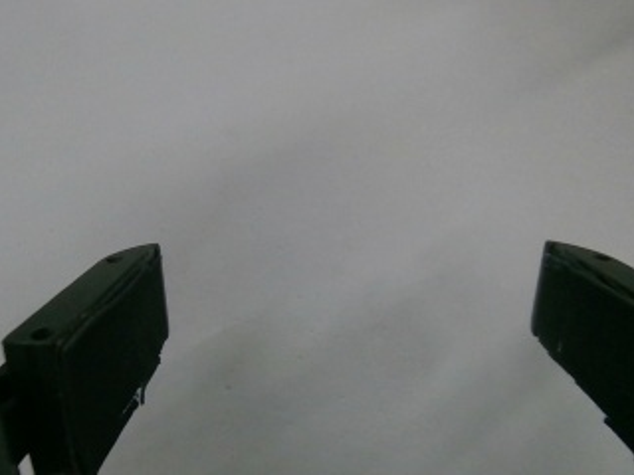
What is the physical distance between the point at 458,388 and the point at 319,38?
0.525ft

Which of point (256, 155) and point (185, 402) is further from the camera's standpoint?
point (256, 155)

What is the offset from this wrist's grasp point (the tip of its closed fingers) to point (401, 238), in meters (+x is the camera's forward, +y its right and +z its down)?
(0.029, 0.021, -0.007)

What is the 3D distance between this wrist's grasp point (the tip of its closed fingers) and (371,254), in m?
0.03

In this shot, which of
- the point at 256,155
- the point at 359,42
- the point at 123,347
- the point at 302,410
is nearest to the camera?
the point at 123,347

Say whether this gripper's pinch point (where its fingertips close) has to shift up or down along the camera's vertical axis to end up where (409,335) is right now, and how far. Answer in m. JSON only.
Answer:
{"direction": "down", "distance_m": 0.021}

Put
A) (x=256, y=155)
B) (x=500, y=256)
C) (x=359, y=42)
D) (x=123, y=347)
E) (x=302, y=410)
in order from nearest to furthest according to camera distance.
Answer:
(x=123, y=347) → (x=302, y=410) → (x=500, y=256) → (x=256, y=155) → (x=359, y=42)

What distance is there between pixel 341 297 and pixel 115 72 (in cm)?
14.4

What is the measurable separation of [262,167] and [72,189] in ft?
0.23

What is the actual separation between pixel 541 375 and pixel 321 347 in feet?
0.20

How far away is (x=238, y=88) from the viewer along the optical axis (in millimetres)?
181

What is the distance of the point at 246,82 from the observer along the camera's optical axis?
0.18 metres

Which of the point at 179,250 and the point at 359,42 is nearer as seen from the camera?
the point at 179,250

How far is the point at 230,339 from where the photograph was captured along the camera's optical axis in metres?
0.12

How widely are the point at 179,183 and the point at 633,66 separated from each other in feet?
0.65

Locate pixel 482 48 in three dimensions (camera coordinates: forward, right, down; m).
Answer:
(0.194, 0.074, -0.085)

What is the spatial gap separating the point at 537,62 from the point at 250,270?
15.6cm

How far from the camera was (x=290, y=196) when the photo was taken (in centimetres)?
15.2

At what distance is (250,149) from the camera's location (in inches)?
6.41

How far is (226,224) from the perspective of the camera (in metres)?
0.14

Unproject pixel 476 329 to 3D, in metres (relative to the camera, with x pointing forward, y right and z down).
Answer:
(0.127, 0.047, 0.027)

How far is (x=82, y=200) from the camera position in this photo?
15.1 cm

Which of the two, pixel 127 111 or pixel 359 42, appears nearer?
pixel 127 111

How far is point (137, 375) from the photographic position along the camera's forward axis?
79 millimetres

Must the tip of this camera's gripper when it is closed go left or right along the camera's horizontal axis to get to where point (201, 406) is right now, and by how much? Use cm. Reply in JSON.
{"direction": "left", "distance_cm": 3.8}

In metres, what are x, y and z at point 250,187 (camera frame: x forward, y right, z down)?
(0.154, -0.024, -0.018)

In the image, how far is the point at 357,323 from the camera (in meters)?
0.13
